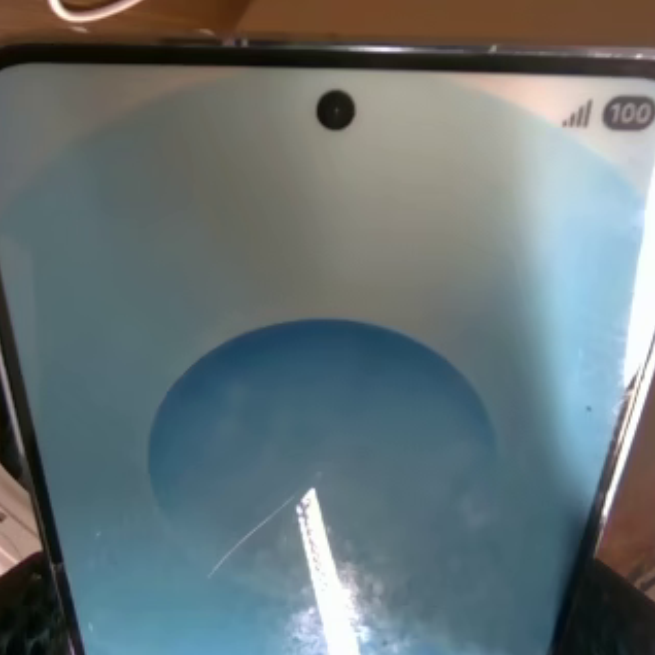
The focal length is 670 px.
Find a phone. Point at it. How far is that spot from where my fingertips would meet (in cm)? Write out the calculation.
Where the fingertips would meet: at (309, 589), depth: about 9.5 cm
Phone: at (330, 248), depth: about 6.4 cm
Ahead = object depth - fingertip depth = 6.4 - 9.5 = -3.1 cm
Right of the fingertips: about 0.2 cm
Down from the fingertips: about -4.4 cm
Distance = sqrt(ahead^2 + right^2 + down^2) = sqrt((-3.1)^2 + 0.2^2 + (-4.4)^2) = 5.4 cm
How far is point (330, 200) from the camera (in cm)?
6.2
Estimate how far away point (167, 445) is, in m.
0.074
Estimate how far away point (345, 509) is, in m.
0.078
